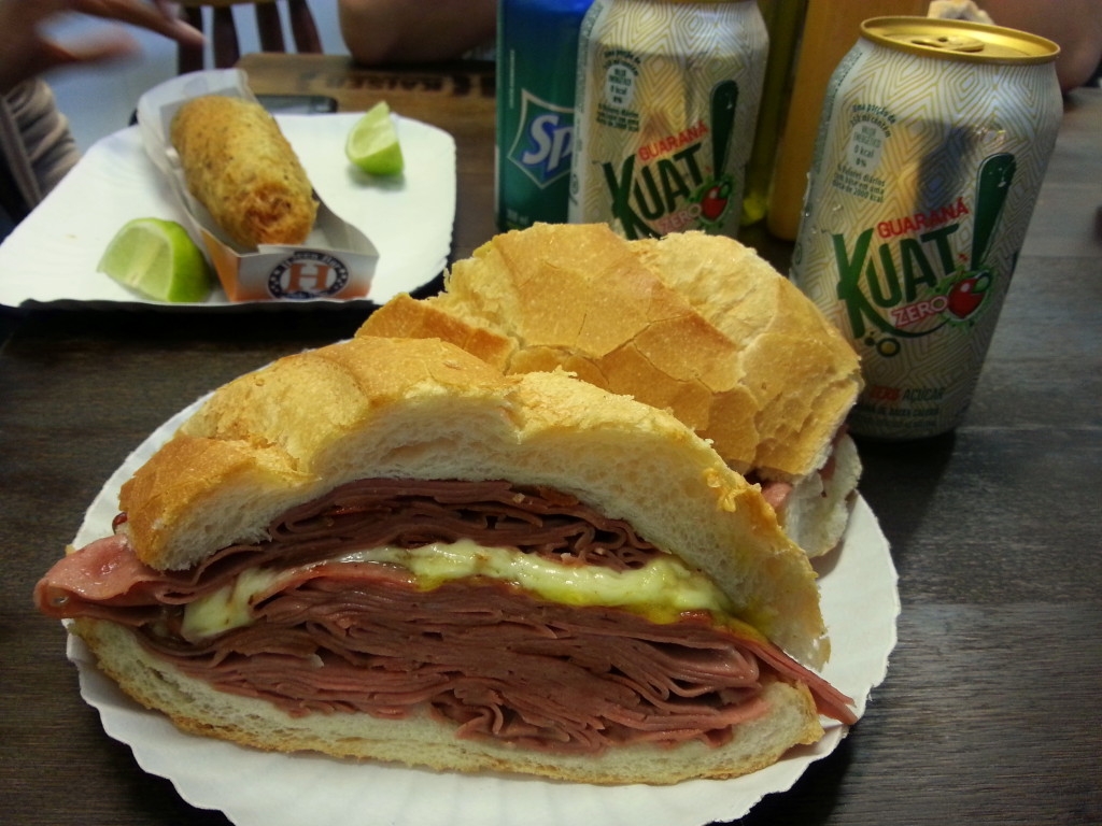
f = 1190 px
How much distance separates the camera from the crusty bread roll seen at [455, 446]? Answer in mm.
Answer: 238 mm
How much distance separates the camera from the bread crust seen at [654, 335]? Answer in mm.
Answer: 283 mm
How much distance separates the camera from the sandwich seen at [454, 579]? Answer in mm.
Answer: 247 mm
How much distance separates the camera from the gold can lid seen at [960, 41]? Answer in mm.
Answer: 293 mm
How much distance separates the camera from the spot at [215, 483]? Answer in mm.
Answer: 231 mm
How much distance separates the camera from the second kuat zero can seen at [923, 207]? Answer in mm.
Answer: 293 mm
